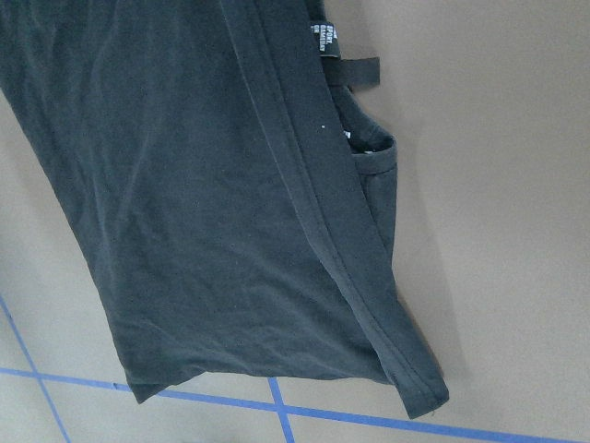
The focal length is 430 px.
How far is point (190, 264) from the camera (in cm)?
38.6
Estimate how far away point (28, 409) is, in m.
0.620
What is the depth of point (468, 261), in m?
0.291
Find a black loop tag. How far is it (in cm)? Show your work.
Pixel: (324, 31)
Opposite edges: (321, 21), (330, 56)
Apparent size = sqrt((330 - 321)^2 + (56 - 21)^2) = 36 px
Physical size: about 2.1 cm
Distance from the camera = focal length * physical size / apparent size = 430 * 2.1 / 36 = 25.1 cm
